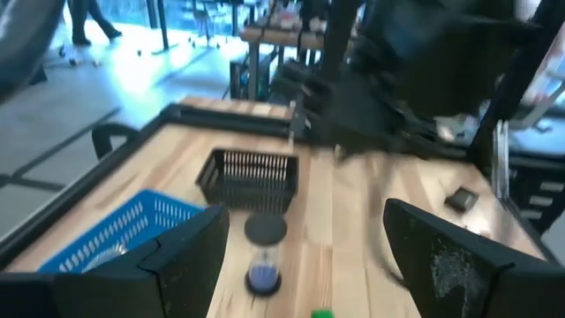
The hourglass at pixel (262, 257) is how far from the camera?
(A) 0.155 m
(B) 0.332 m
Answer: (B)
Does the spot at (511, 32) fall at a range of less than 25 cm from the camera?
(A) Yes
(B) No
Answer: (A)
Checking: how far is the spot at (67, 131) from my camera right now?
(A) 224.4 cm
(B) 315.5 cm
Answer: (A)
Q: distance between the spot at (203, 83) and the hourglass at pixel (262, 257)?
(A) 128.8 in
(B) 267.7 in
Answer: (A)
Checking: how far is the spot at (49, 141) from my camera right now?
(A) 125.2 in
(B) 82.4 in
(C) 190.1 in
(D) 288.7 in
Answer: (B)
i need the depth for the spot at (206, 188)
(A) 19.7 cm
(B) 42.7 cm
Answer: (B)
